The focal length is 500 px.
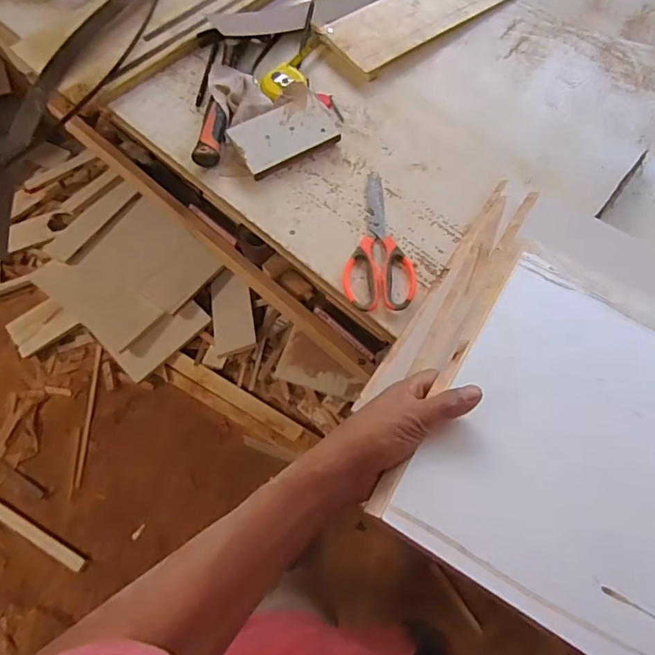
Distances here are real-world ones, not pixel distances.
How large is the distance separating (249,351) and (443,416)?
40.01 inches

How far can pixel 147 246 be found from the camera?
1.49 m

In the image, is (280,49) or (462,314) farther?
(280,49)

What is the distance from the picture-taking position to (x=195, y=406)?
135.4 cm

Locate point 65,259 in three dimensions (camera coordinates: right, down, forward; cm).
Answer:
(-70.0, -19.2, 142.8)

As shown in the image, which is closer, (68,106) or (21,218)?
(68,106)

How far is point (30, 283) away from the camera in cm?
146.0

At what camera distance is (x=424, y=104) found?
71.9 cm

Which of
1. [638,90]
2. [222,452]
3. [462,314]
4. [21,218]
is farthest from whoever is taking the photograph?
[21,218]

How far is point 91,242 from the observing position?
4.777ft

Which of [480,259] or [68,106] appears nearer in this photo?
[480,259]

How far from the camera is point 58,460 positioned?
1.34m

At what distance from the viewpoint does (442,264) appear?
611mm

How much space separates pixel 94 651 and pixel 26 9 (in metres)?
0.94

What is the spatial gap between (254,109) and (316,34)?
19.2cm

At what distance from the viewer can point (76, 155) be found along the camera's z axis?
5.282 ft

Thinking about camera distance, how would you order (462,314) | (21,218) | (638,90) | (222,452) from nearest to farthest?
1. (462,314)
2. (638,90)
3. (222,452)
4. (21,218)

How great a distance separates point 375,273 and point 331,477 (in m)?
0.31

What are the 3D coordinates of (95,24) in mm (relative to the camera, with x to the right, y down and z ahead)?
(-353, -465, 760)

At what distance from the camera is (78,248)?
4.741 ft

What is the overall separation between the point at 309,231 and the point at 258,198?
85 millimetres

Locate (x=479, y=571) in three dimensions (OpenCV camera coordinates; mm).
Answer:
(100, 156, 335)

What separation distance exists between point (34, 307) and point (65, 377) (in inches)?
8.41
